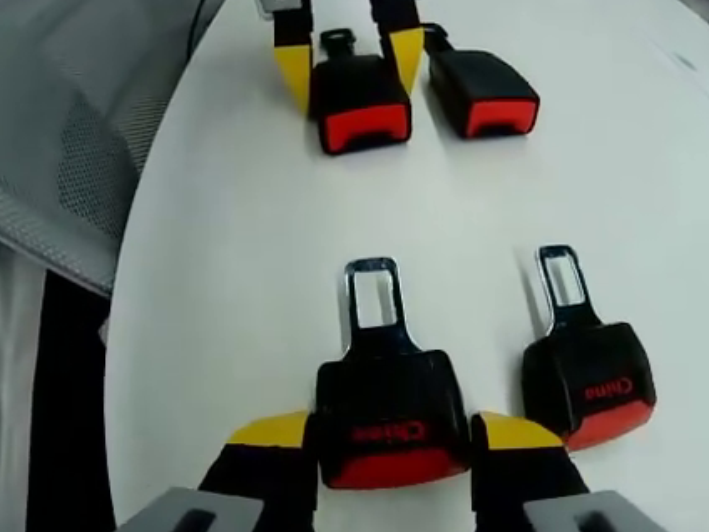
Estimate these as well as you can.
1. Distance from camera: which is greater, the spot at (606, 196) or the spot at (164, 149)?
spot at (164, 149)
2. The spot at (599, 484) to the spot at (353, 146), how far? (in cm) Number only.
20.9
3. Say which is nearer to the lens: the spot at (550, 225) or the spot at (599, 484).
spot at (599, 484)
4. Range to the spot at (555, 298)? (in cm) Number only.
13.6
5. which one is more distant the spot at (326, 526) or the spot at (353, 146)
spot at (353, 146)
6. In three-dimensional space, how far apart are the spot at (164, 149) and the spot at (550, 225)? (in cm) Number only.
24.7
